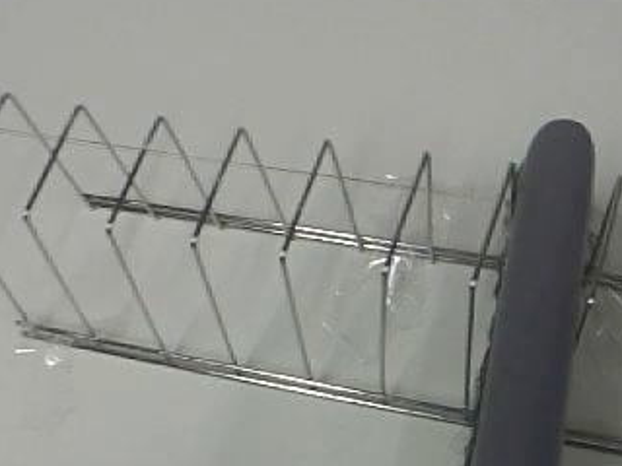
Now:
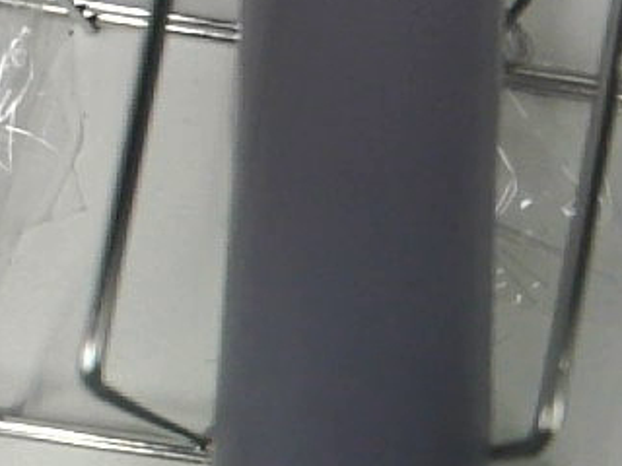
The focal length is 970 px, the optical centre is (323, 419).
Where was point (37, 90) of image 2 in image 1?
[411, 281]
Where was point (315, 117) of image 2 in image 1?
[530, 232]
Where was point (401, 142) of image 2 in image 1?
[552, 237]
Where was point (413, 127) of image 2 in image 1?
[556, 234]
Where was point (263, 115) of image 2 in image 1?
[516, 233]
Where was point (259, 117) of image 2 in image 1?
[515, 234]
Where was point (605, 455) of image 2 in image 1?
out of view
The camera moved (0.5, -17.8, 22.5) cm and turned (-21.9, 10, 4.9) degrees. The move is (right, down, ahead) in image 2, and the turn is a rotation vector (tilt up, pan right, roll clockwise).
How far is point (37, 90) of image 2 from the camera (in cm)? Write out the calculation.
Same point in image 1: (411, 281)
Lens distortion: small
With the camera's turn undone = (411, 281) rotated by (21.9, -10, -4.9) degrees = (208, -142)
Disparity in y = -142 − 90 = -232 px
Pixels from centre = -142 − 419 = -561 px
Depth = (focal length × move down − pixels from centre × move ahead) ÷ disparity = (970 × (-17.8) − (-561) × 22.5) ÷ (-232) = (-17266 − (-12622.5)) ÷ (-232) = -4643.5 ÷ (-232) = 20.0 cm
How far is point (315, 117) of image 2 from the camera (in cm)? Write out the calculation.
Same point in image 1: (530, 232)
Lens distortion: small
With the camera's turn undone = (530, 232) rotated by (21.9, -10, -4.9) degrees = (339, -210)
Disparity in y = -210 − 117 = -327 px
Pixels from centre = -210 − 419 = -629 px
Depth = (focal length × move down − pixels from centre × move ahead) ÷ disparity = (970 × (-17.8) − (-629) × 22.5) ÷ (-327) = (-17266 − (-14152.5)) ÷ (-327) = -3113.5 ÷ (-327) = 9.5 cm
